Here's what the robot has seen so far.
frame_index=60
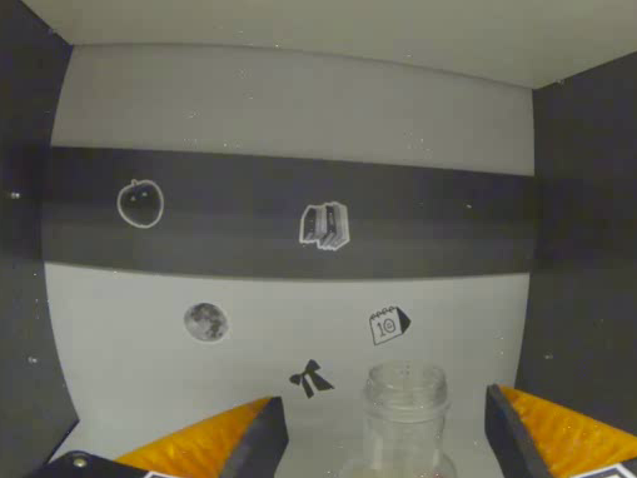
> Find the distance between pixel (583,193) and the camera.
12.5 inches
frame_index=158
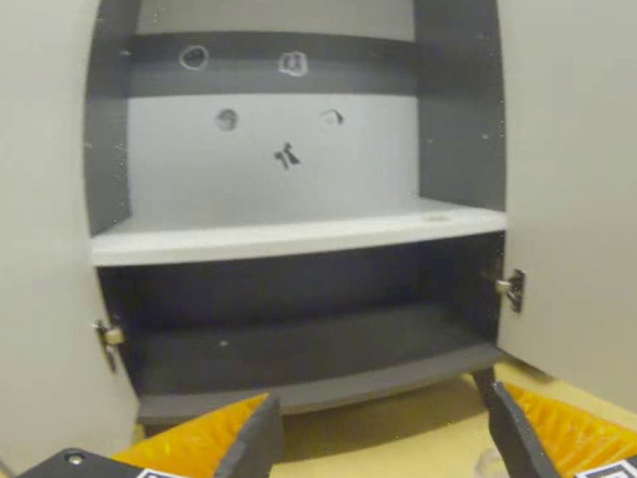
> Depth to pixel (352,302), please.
28.6 inches
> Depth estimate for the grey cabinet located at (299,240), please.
15.6 inches
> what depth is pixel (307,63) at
24.6 inches
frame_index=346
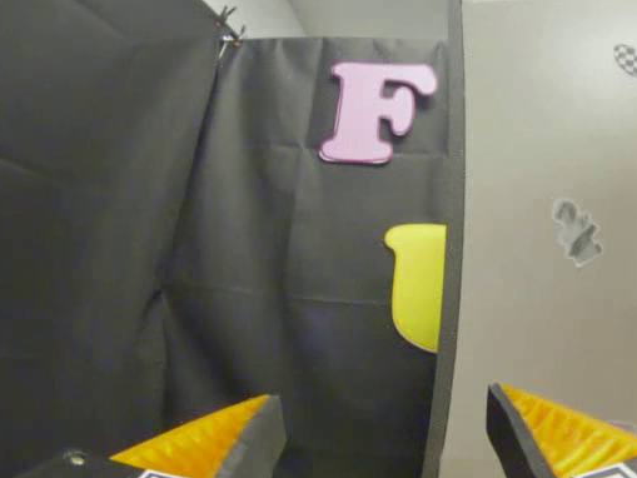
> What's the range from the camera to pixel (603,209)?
12.3 inches
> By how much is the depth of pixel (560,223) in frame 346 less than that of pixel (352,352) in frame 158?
8.5 inches
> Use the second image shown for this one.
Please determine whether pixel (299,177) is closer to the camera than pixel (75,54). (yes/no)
no
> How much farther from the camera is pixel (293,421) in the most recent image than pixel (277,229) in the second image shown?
14.7 inches
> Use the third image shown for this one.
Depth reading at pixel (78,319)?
28.2 inches
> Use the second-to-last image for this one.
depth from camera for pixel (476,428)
20.2 inches
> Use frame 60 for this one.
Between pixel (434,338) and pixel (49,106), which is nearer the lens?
pixel (49,106)
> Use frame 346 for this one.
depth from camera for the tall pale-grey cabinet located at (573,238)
12.7 inches
